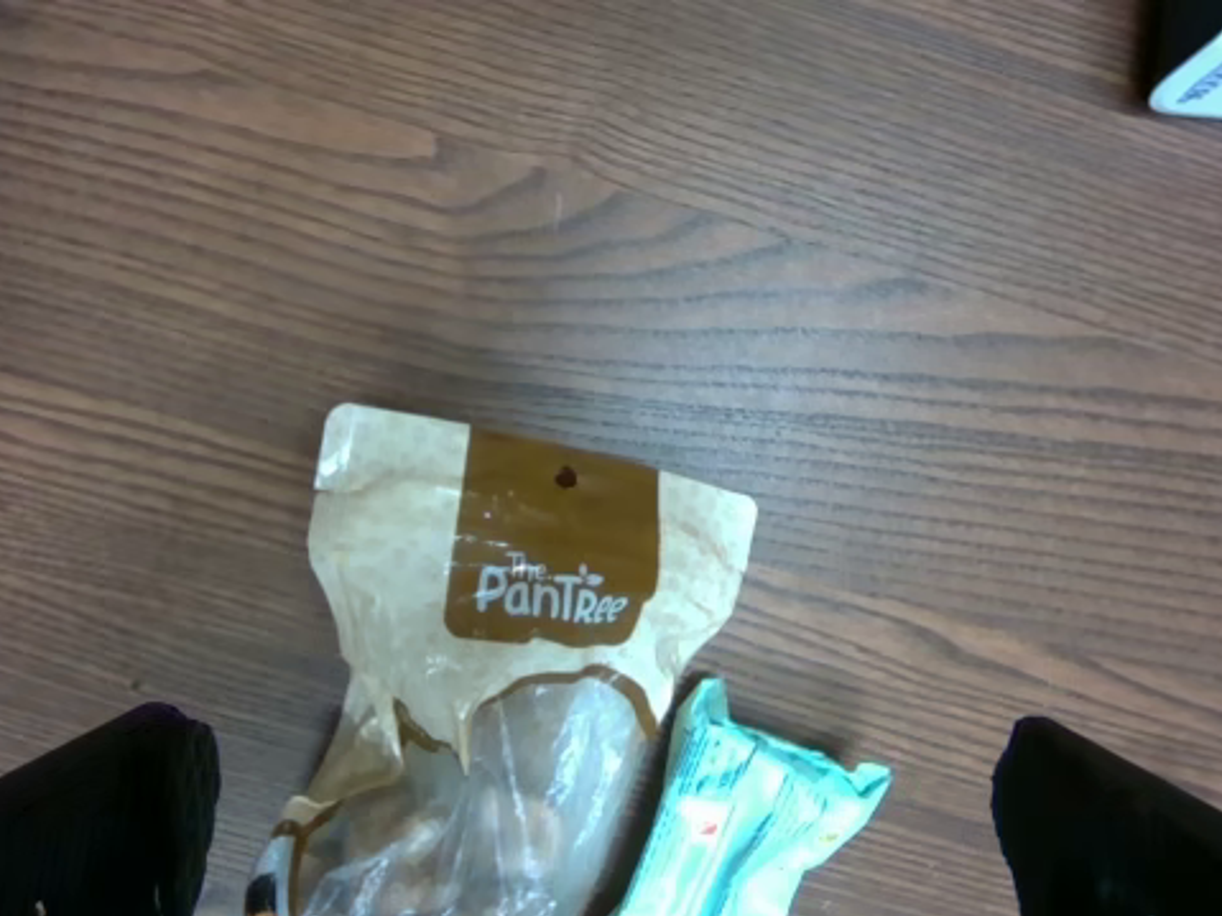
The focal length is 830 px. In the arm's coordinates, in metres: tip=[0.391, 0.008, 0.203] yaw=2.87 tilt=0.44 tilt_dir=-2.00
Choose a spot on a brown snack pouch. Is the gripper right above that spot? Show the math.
Brown snack pouch: pixel (529, 562)
Going straight down, the gripper lands at: (555, 561)
Gap right in the image: about -0.008 m
Gap up in the image: about 0.000 m
Image right, in the arm's axes = (cos(yaw), sin(yaw)) = (cos(2.87), sin(2.87)) = (-0.963, 0.268)
Image up, in the arm's axes = (-sin(yaw), cos(yaw)) = (-0.268, -0.963)
Move = gap right * image right + gap up * image up = -0.008 * (-0.963, 0.268) + 0.000 * (-0.268, -0.963) = (0.008, -0.002) m
Goal = tip + move = (0.391, 0.008) + (0.008, -0.002) = (0.399, 0.006) m
Distance to move = sqrt(0.008^2 + (-0.002)^2) = 0.008 m
Lined up (within 0.02 m)? 0.008 < 0.02, so yes
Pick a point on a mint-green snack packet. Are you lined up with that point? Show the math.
Mint-green snack packet: pixel (761, 807)
Going straight down, the gripper lands at: (555, 561)
Gap right in the image: about 0.069 m
Gap up in the image: about -0.084 m
Image right, in the arm's axes = (cos(yaw), sin(yaw)) = (cos(2.87), sin(2.87)) = (-0.963, 0.268)
Image up, in the arm's axes = (-sin(yaw), cos(yaw)) = (-0.268, -0.963)
Move = gap right * image right + gap up * image up = 0.069 * (-0.963, 0.268) + (-0.084) * (-0.268, -0.963) = (-0.044, 0.099) m
Goal = tip + move = (0.391, 0.008) + (-0.044, 0.099) = (0.347, 0.107) m
Distance to move = sqrt((-0.044)^2 + 0.099^2) = 0.108 m
Lined up (within 0.02 m)? 0.108 >= 0.02, so no
